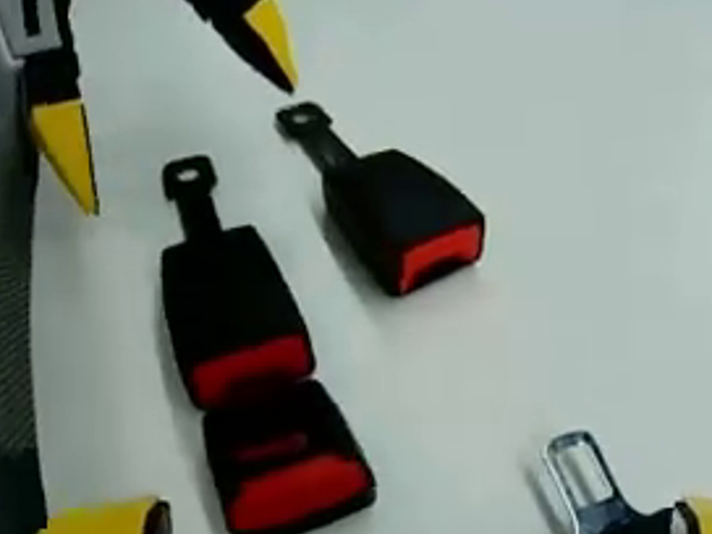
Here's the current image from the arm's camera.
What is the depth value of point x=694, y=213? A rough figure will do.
30 centimetres.
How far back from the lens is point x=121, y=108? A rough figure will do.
36 centimetres.
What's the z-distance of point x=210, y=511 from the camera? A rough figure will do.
18 centimetres.
